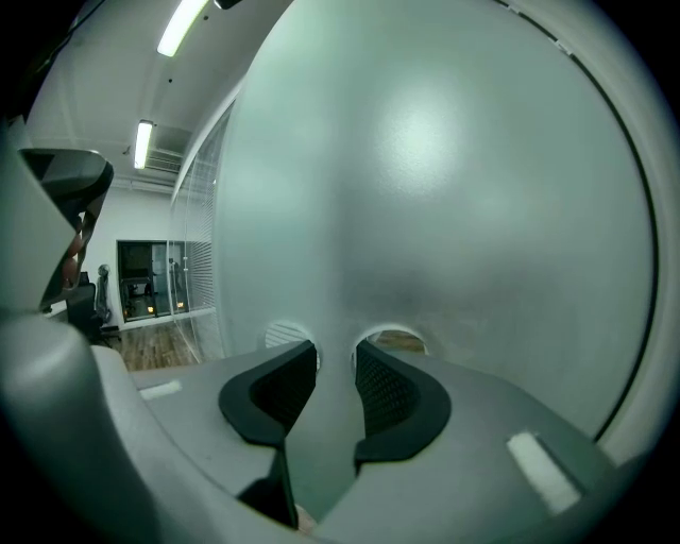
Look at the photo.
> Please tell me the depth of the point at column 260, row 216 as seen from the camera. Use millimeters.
156 mm
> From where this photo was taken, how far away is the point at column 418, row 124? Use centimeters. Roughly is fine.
11 cm
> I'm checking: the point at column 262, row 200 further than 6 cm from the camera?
Yes
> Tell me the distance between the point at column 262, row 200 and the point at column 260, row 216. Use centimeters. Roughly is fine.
2 cm
